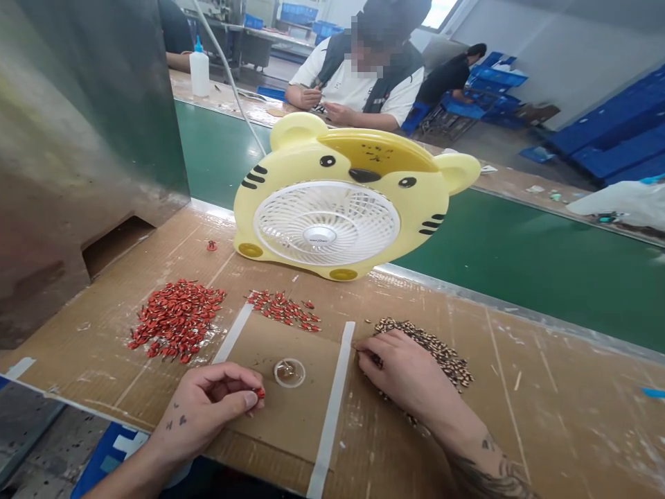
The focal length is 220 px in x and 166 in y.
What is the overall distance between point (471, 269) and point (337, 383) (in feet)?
3.593

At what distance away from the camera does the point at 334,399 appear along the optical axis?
0.994 ft

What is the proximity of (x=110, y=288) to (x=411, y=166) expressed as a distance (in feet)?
1.426

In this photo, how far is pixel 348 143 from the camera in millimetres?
201

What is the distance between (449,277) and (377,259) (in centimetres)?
102.8

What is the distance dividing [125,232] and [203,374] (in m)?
0.335

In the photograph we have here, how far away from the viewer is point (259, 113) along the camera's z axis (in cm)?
80.7

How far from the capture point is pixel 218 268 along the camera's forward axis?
34.1 centimetres

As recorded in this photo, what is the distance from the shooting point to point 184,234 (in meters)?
0.353

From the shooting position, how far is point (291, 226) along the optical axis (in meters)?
0.281

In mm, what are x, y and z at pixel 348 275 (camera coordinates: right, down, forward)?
(23, 58, 390)

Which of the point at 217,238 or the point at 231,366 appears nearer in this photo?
the point at 231,366

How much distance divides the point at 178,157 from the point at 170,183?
5.6cm

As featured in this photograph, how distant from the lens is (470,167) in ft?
0.804

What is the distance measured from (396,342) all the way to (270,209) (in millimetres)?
280

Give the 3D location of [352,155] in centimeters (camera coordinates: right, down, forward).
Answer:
(1.6, -11.3, 21.0)

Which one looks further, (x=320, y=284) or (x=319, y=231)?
(x=320, y=284)

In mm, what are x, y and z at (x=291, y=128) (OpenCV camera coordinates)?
(-38, -149, 197)

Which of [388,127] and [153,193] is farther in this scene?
[388,127]

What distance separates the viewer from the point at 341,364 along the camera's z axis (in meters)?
0.334

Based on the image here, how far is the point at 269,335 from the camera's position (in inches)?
12.16

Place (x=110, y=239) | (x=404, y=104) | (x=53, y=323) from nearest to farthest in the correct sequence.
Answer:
(x=53, y=323) < (x=110, y=239) < (x=404, y=104)

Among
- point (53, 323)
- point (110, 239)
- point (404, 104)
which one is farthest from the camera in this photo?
point (404, 104)
